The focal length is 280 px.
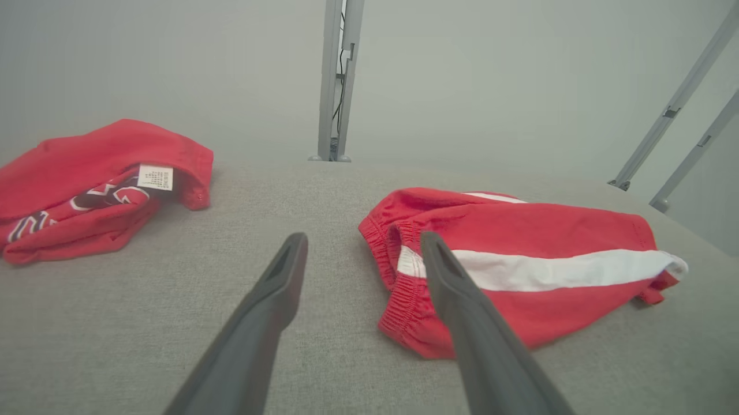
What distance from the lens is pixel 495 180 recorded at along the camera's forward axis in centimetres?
47.8

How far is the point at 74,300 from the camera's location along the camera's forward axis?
0.615ft

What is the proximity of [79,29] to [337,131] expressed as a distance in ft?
1.674

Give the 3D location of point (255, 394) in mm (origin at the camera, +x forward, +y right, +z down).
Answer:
(61, -25, 43)

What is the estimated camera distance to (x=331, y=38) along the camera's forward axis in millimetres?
571

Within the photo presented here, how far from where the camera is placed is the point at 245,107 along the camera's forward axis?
2.013 ft

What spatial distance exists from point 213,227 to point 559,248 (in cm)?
31.9

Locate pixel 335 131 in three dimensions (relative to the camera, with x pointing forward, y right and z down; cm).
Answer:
(70.0, -8.2, -16.7)

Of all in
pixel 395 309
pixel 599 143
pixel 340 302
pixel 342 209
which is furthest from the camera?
pixel 599 143

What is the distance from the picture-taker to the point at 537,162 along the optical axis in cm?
85.5

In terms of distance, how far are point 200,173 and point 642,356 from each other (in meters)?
0.444

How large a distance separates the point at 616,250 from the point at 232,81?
667 mm

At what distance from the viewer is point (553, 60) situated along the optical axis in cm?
67.7

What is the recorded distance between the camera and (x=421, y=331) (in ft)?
0.606

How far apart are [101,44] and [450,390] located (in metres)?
0.742

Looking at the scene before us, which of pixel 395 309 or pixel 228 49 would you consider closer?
pixel 395 309

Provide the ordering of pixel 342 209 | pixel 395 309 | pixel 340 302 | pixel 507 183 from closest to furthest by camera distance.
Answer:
pixel 395 309, pixel 340 302, pixel 342 209, pixel 507 183

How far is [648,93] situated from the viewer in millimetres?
770

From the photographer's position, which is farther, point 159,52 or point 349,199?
point 159,52

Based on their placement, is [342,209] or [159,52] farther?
[159,52]

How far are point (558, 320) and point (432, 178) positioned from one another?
0.263m

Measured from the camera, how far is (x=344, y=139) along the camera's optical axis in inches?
28.04

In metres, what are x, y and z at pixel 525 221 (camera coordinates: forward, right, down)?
(0.266, 0.146, 0.020)
